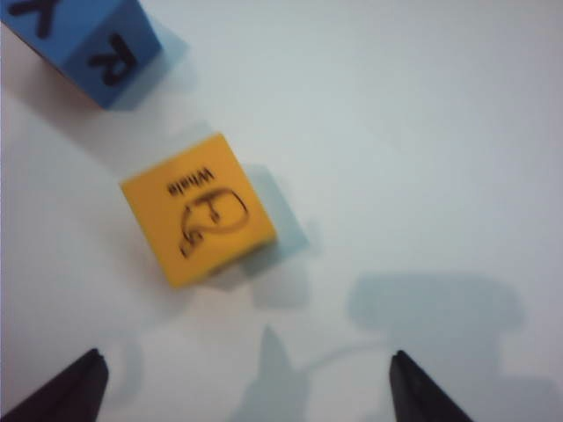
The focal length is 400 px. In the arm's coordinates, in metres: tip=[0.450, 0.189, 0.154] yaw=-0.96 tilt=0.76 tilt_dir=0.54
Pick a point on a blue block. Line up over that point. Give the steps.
Blue block: at (100, 41)
Spot straight below the gripper: (257, 325)
Offset right in the image ≈ -0.078 m
Offset up in the image ≈ 0.133 m
Image right, in the arm's axes = (cos(yaw), sin(yaw)) = (cos(-0.96), sin(-0.96)) = (0.574, -0.819)
Image up, in the arm's axes = (-sin(yaw), cos(yaw)) = (0.819, 0.574)
Move = offset right × image right + offset up × image up = -0.078 × (0.574, -0.819) + 0.133 × (0.819, 0.574) = (0.064, 0.140) m
Goal = tip + move = (0.450, 0.189) + (0.064, 0.140) = (0.514, 0.329) m
Distance to move = √(0.064² + 0.140²) = 0.154 m
Already lined up (within 0.02 m)? 0.154 ≥ 0.02, so no
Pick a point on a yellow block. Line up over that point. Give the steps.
Yellow block: at (200, 213)
Spot straight below the gripper: (257, 325)
Offset right in the image ≈ -0.026 m
Offset up in the image ≈ 0.050 m
Image right, in the arm's axes = (cos(yaw), sin(yaw)) = (cos(-0.96), sin(-0.96)) = (0.574, -0.819)
Image up, in the arm's axes = (-sin(yaw), cos(yaw)) = (0.819, 0.574)
Move = offset right × image right + offset up × image up = -0.026 × (0.574, -0.819) + 0.050 × (0.819, 0.574) = (0.026, 0.050) m
Goal = tip + move = (0.450, 0.189) + (0.026, 0.050) = (0.476, 0.239) m
Distance to move = √(0.026² + 0.050²) = 0.056 m
Already lined up (within 0.02 m)? 0.056 ≥ 0.02, so no
